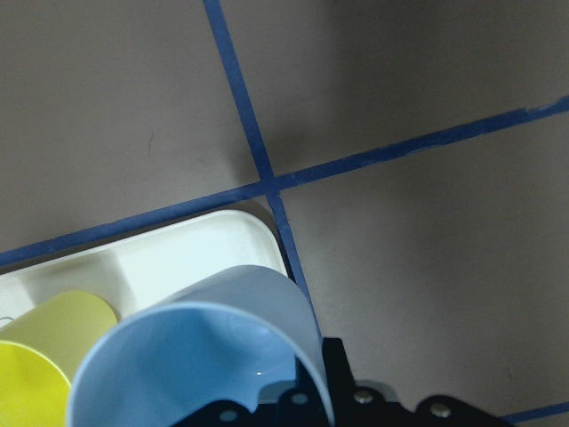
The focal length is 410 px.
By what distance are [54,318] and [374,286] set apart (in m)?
0.217

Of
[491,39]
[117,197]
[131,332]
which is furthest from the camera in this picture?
[117,197]

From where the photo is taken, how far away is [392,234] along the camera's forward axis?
0.963ft

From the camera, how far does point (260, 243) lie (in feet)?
0.965

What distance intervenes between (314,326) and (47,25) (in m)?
0.254

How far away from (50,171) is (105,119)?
0.056 metres

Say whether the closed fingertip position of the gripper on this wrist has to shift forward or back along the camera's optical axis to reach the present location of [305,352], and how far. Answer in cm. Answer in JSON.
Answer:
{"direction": "back", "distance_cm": 3.3}

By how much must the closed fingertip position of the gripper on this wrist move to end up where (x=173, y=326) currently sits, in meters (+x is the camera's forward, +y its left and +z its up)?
(0.011, 0.059, 0.011)

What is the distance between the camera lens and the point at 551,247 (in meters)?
0.293

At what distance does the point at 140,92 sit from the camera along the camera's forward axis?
0.272m

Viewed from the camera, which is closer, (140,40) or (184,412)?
(184,412)

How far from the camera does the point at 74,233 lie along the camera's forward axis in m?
0.300

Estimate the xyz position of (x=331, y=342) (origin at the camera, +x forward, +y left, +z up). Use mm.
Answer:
(152, -16, -47)

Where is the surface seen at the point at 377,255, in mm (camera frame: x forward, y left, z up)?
(298, -65, -29)

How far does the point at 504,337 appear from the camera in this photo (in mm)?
314

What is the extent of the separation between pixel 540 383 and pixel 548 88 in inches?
8.87

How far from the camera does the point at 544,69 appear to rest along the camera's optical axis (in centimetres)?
26.1

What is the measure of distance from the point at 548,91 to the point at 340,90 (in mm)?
134

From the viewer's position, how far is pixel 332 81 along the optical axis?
0.874ft

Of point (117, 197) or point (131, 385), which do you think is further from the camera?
point (117, 197)

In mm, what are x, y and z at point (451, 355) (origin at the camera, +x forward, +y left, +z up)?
(319, -127, -109)

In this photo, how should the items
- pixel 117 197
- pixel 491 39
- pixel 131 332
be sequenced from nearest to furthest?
pixel 131 332 < pixel 491 39 < pixel 117 197

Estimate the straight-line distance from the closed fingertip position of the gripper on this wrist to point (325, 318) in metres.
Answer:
0.156

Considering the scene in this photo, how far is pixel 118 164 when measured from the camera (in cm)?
28.5

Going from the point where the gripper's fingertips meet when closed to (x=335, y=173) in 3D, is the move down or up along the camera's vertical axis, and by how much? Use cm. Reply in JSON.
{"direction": "up", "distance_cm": 8.6}

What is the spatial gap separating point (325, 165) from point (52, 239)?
8.11 inches
